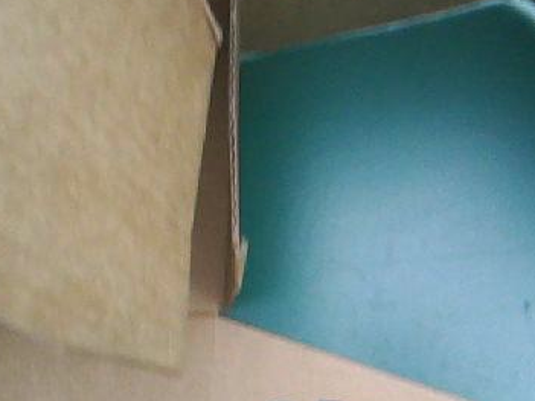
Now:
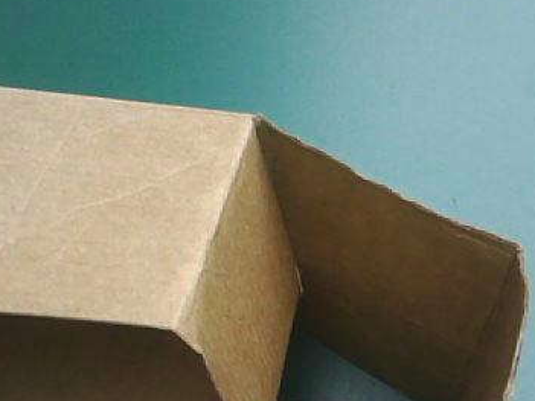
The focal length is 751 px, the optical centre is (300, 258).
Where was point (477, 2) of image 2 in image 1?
out of view
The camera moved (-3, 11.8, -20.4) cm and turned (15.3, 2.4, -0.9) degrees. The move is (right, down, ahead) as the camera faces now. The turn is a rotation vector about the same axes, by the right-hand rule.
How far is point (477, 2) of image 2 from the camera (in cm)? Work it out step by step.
Same point in image 1: out of view, so can't triangulate
Depth by eye ≈ 51.3 cm
